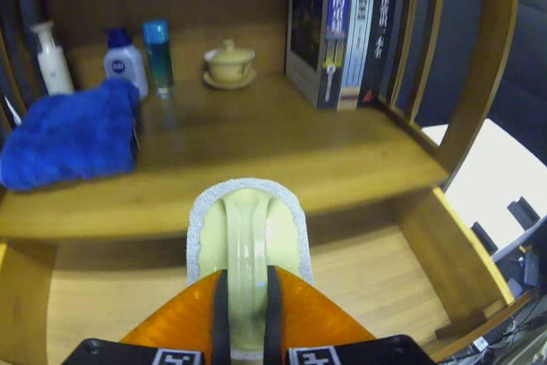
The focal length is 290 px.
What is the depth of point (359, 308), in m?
0.256
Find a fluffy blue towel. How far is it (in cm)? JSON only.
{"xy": [72, 134], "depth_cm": 26.7}
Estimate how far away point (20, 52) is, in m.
0.298
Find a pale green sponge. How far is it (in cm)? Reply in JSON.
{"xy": [249, 239], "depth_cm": 13.8}
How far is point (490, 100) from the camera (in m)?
0.212
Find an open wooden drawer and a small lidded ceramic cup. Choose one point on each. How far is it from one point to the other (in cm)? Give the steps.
Open wooden drawer: at (98, 298), depth ~ 26.5 cm
Small lidded ceramic cup: at (230, 63), depth ~ 42.4 cm
Offset across the image ~ 38.6 cm
Depth offset = 42.4 - 26.5 = 15.9 cm
Straight-line distance = sqrt(offset across the image**2 + depth offset**2) = sqrt(38.6**2 + 15.9**2) = 41.7 cm
